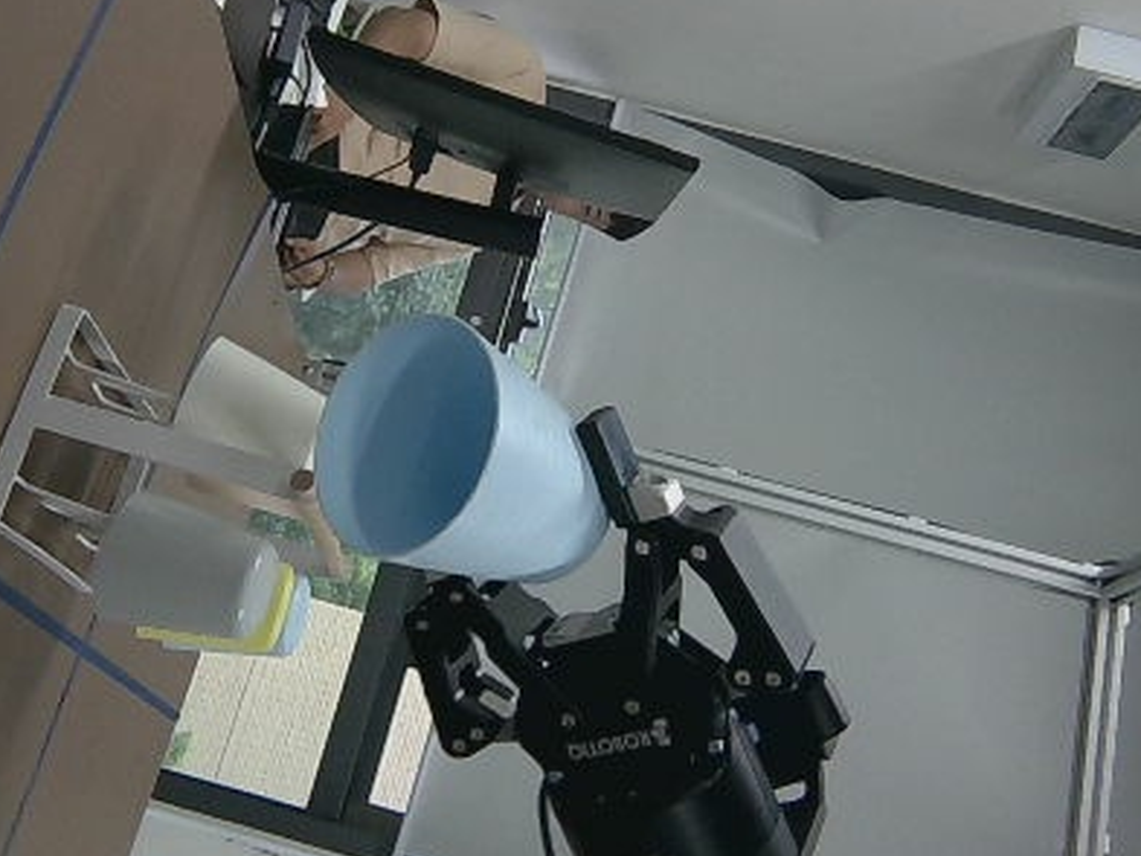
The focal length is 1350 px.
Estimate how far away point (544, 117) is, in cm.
102.3
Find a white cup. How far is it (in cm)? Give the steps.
Position in the image: (451, 468)
Opposite edges: (342, 377), (566, 570)
Span in pixels = √((566 − 342)² + (570 − 377)²) = 296 px
Actual span ≈ 10.4 cm
Distance from the camera = focal length × actual span ÷ span in pixels = 1350 × 10.4 ÷ 296 = 47.4 cm
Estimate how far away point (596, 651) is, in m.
0.480
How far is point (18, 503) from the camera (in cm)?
78.4
